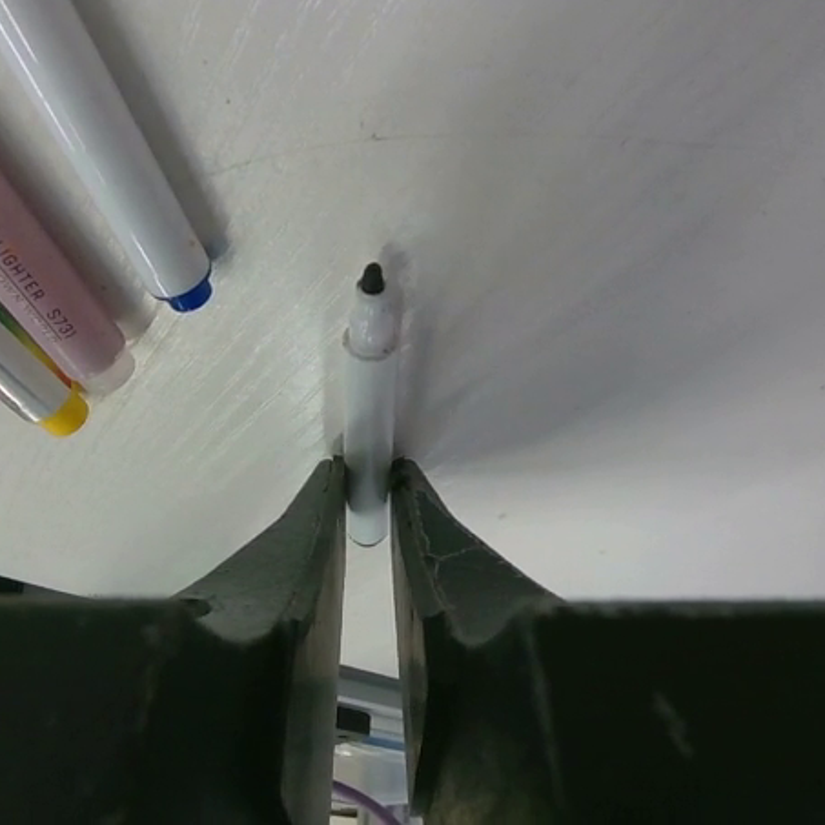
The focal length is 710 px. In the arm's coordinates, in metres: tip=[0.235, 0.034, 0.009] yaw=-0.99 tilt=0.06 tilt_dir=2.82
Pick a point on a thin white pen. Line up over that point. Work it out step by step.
Thin white pen: pixel (368, 397)
Spot straight below the gripper: (368, 470)
Gap right in the picture ≈ 0.001 m
Gap up in the picture ≈ 0.032 m
Picture right, in the arm's axes = (cos(yaw), sin(yaw)) = (cos(-0.99), sin(-0.99)) = (0.549, -0.836)
Picture up, in the arm's axes = (-sin(yaw), cos(yaw)) = (0.836, 0.549)
Move = gap right × picture right + gap up × picture up = 0.001 × (0.549, -0.836) + 0.032 × (0.836, 0.549) = (0.027, 0.017) m
New position = tip + move = (0.235, 0.034) + (0.027, 0.017) = (0.262, 0.051) m
Distance to move = √(0.027² + 0.017²) = 0.032 m
Lined up before moving (within 0.02 m)? 0.032 ≥ 0.02, so no
